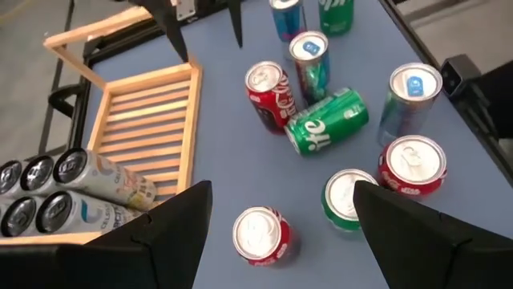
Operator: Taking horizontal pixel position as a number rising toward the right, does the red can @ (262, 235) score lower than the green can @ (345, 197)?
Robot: yes
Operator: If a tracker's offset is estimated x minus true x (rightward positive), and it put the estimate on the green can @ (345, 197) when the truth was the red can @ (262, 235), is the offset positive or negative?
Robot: positive
